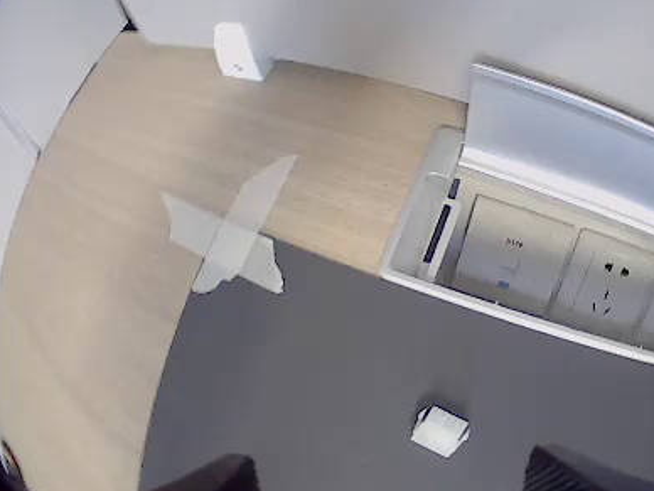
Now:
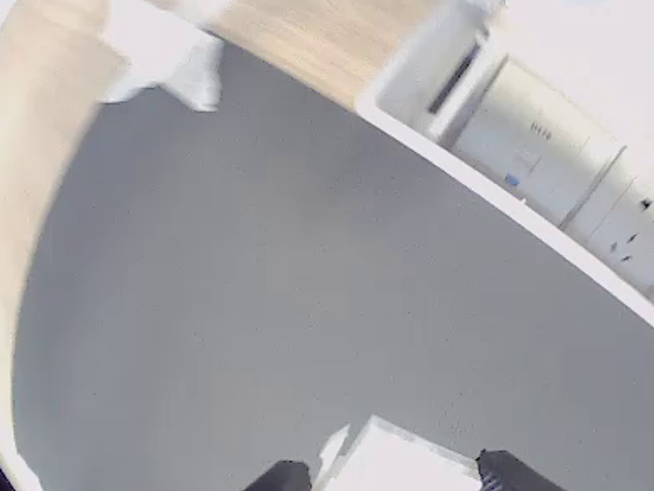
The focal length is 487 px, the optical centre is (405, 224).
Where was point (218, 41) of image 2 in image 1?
[271, 240]
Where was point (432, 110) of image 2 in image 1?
[427, 259]
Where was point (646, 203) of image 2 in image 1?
[609, 265]
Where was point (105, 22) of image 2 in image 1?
[169, 225]
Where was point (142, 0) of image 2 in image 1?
[195, 209]
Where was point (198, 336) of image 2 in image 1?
[312, 430]
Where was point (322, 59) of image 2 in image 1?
[349, 244]
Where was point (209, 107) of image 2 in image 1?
[277, 289]
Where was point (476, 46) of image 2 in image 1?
[446, 206]
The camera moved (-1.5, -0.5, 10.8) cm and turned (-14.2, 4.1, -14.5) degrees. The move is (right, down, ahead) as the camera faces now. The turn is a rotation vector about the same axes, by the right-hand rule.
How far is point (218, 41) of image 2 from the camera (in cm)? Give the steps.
Match in image 1: (271, 240)
Lens distortion: too large to triangulate
Depth: about 17.9 cm
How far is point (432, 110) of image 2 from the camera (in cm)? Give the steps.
Match in image 1: (427, 259)
Lens distortion: small
Without the rotation = (427, 259) rotated by (14.2, -4.1, 14.5) degrees = (398, 139)
Disparity in x = 398 - 432 = -34 px
Pixels from centre = 398 - 405 = -7 px
Depth = (focal length * move right - pixels from centre * move ahead) / disparity = (487 * (-1.5) - (-7) * 10.8) / (-34) = (-730.5 - (-75.6)) / (-34) = -654.9 / (-34) = 19.3 cm
